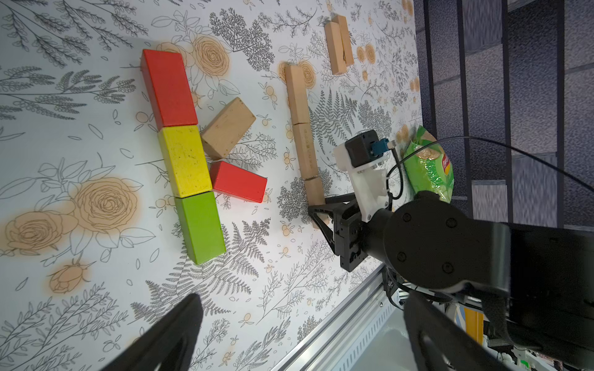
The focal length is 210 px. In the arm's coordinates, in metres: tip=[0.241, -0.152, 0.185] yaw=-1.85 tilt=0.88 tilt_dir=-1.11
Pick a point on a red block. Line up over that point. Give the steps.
Red block: pixel (161, 65)
Spot straight below the gripper: (202, 250)
Gap right in the image ≈ -0.040 m
Gap up in the image ≈ 0.153 m
Image right, in the arm's axes = (cos(yaw), sin(yaw)) = (cos(-1.85), sin(-1.85)) = (-0.276, -0.961)
Image up, in the arm's axes = (-sin(yaw), cos(yaw)) = (0.961, -0.276)
Move = gap right × image right + gap up × image up = -0.040 × (-0.276, -0.961) + 0.153 × (0.961, -0.276) = (0.158, -0.004) m
Target = tip + move = (0.241, -0.152) + (0.158, -0.004) = (0.399, -0.156) m
Length of the move = √(0.158² + (-0.004)²) = 0.158 m
Lined up to begin with (within 0.02 m)? 0.158 ≥ 0.02, so no
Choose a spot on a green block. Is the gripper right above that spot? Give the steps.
Green block: pixel (196, 207)
Spot straight below the gripper: (202, 250)
Gap right in the image ≈ -0.007 m
Gap up in the image ≈ 0.039 m
Image right, in the arm's axes = (cos(yaw), sin(yaw)) = (cos(-1.85), sin(-1.85)) = (-0.276, -0.961)
Image up, in the arm's axes = (-sin(yaw), cos(yaw)) = (0.961, -0.276)
Move = gap right × image right + gap up × image up = -0.007 × (-0.276, -0.961) + 0.039 × (0.961, -0.276) = (0.039, -0.004) m
Target = tip + move = (0.241, -0.152) + (0.039, -0.004) = (0.280, -0.156) m
Length of the move = √(0.039² + (-0.004)²) = 0.039 m
Lined up (within 0.02 m)? 0.039 ≥ 0.02, so no
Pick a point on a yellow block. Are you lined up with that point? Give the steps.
Yellow block: pixel (180, 142)
Spot straight below the gripper: (202, 250)
Gap right in the image ≈ -0.024 m
Gap up in the image ≈ 0.093 m
Image right, in the arm's axes = (cos(yaw), sin(yaw)) = (cos(-1.85), sin(-1.85)) = (-0.276, -0.961)
Image up, in the arm's axes = (-sin(yaw), cos(yaw)) = (0.961, -0.276)
Move = gap right × image right + gap up × image up = -0.024 × (-0.276, -0.961) + 0.093 × (0.961, -0.276) = (0.096, -0.003) m
Target = tip + move = (0.241, -0.152) + (0.096, -0.003) = (0.337, -0.155) m
Length of the move = √(0.096² + (-0.003)²) = 0.096 m
Lined up (within 0.02 m)? 0.096 ≥ 0.02, so no
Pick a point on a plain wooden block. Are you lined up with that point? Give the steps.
Plain wooden block: pixel (234, 120)
Spot straight below the gripper: (202, 250)
Gap right in the image ≈ 0.025 m
Gap up in the image ≈ 0.124 m
Image right, in the arm's axes = (cos(yaw), sin(yaw)) = (cos(-1.85), sin(-1.85)) = (-0.276, -0.961)
Image up, in the arm's axes = (-sin(yaw), cos(yaw)) = (0.961, -0.276)
Move = gap right × image right + gap up × image up = 0.025 × (-0.276, -0.961) + 0.124 × (0.961, -0.276) = (0.112, -0.058) m
Target = tip + move = (0.241, -0.152) + (0.112, -0.058) = (0.353, -0.210) m
Length of the move = √(0.112² + (-0.058)²) = 0.126 m
Lined up (within 0.02 m)? 0.126 ≥ 0.02, so no
